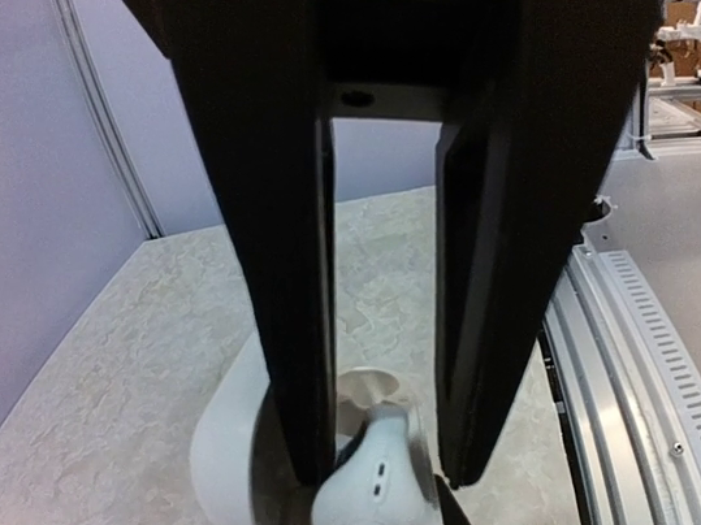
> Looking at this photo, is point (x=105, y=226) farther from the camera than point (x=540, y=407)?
Yes.
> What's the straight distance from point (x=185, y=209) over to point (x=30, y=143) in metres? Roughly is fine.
0.37
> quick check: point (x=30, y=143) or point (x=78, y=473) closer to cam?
point (x=78, y=473)
